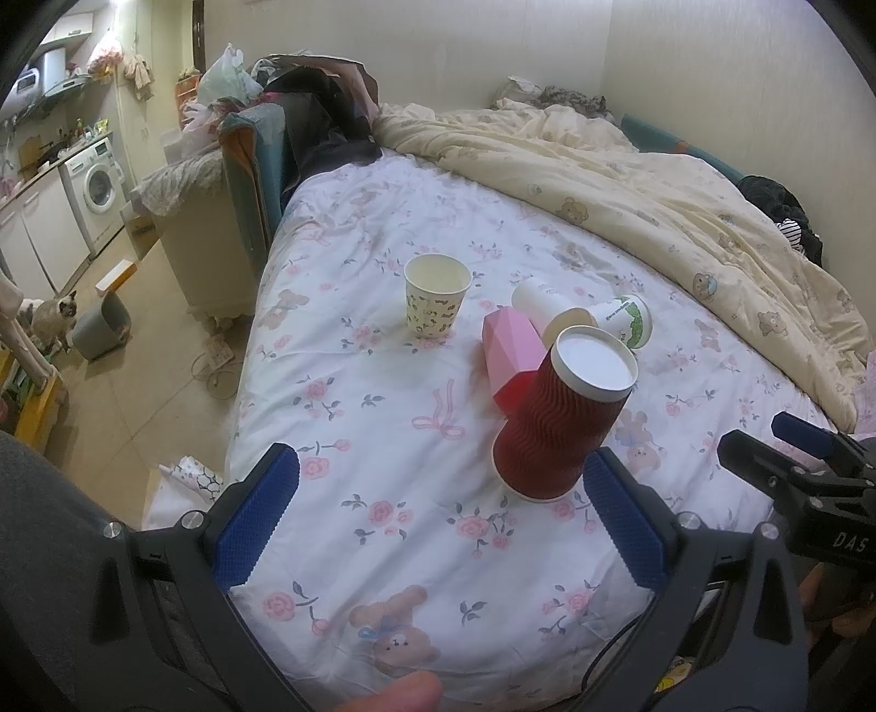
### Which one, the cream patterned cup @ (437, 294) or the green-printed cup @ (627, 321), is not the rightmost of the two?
the cream patterned cup

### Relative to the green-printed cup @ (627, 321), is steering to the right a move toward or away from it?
toward

